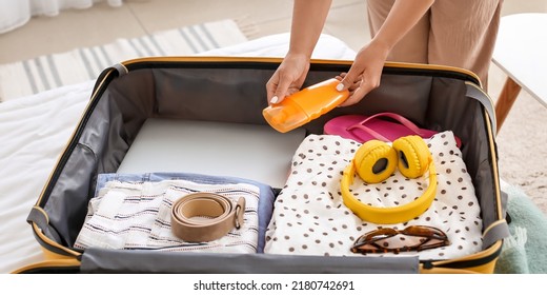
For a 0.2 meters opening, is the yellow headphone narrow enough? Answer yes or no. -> yes
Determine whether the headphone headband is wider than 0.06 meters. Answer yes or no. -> yes
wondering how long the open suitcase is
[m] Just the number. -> 0.7
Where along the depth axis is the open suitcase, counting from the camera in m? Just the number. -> 1.9
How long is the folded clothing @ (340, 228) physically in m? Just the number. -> 0.3
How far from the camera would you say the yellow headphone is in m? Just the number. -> 1.6
